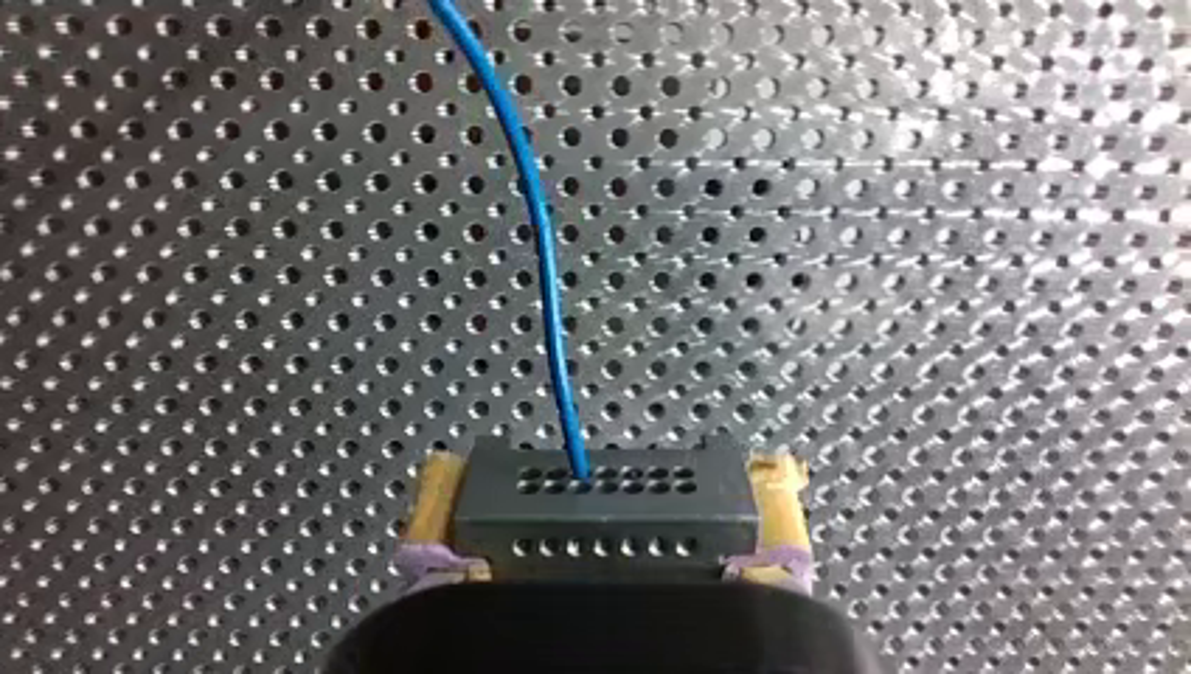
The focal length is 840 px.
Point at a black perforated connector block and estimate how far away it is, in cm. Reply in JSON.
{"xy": [647, 523], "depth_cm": 10.6}
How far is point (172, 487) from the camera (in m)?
0.378
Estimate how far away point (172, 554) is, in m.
0.387
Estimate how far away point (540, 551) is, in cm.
10.8
